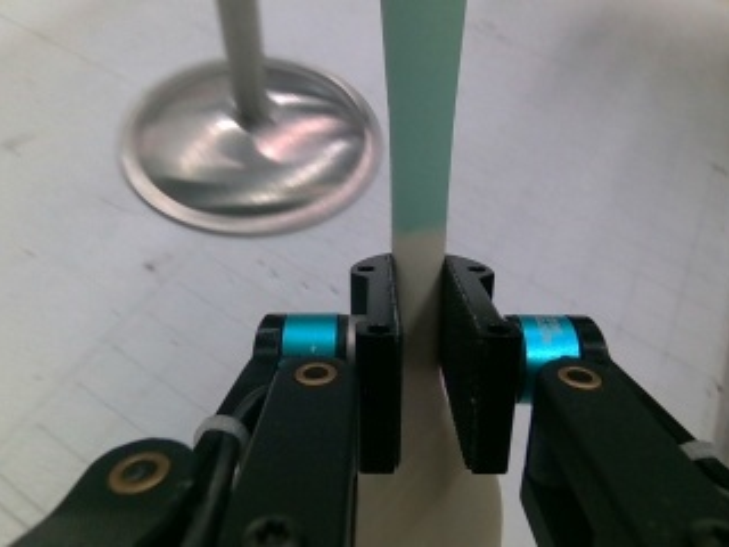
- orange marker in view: no
